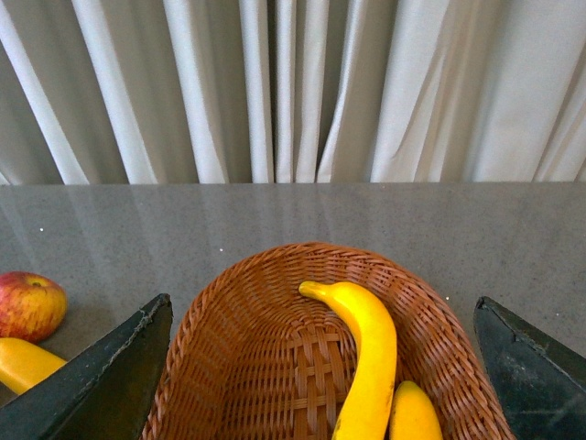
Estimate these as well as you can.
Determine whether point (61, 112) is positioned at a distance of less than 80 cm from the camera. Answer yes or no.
Yes

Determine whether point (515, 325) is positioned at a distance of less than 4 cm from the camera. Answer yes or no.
No

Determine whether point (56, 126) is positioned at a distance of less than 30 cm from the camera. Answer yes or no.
No

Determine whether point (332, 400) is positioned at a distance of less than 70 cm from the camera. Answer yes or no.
Yes

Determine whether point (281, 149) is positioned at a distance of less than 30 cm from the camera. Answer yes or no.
No

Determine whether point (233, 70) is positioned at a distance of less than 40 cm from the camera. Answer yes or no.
No

